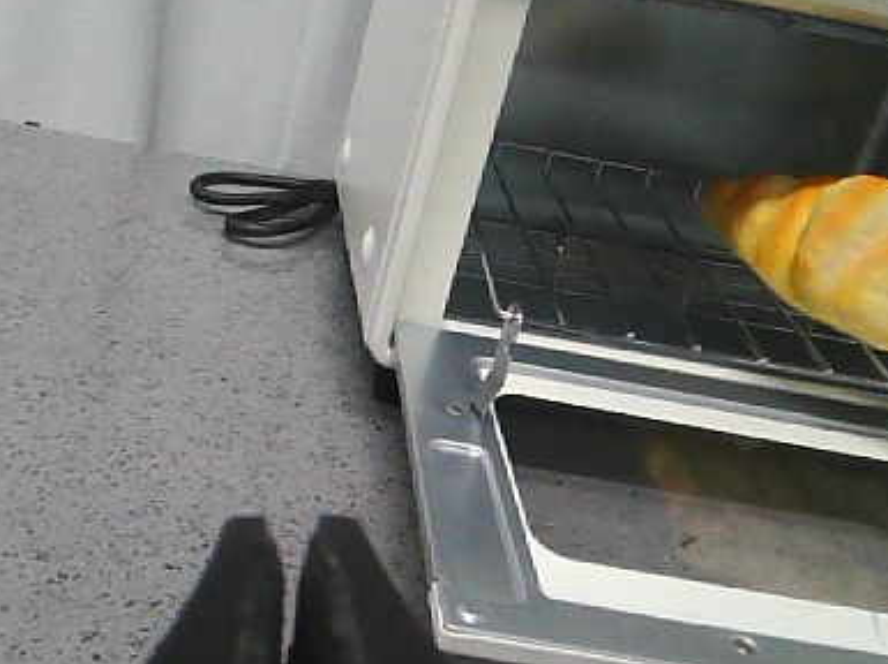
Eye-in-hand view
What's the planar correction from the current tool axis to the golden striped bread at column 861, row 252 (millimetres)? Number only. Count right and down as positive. 201, 60
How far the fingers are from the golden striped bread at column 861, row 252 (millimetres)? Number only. 348
